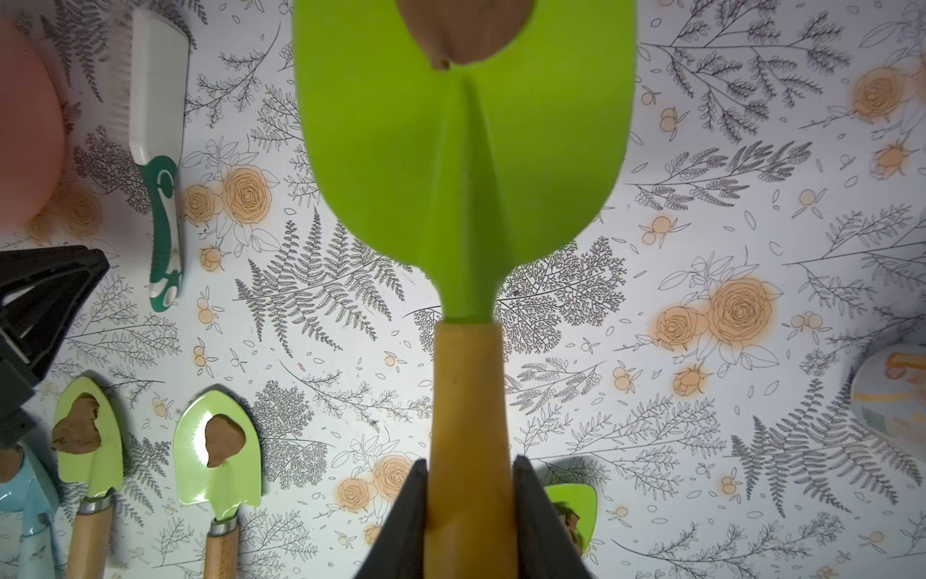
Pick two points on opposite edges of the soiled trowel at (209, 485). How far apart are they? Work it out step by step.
Physical span ≈ 7.1 cm
Edge pixels: (177, 488), (260, 481)
Span in the image = √((260 - 177)² + (488 - 481)²) = 83 px
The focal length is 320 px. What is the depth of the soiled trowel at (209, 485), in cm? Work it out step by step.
Distance = focal length × physical span / span in the image = 320 × 7.1 / 83 = 27.4 cm
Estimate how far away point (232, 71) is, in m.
0.23
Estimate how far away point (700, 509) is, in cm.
24.1
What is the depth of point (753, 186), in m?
0.21
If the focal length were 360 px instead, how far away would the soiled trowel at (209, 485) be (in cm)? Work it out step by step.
Distance = focal length × physical span / span in the image = 360 × 7.1 / 83 = 30.8 cm
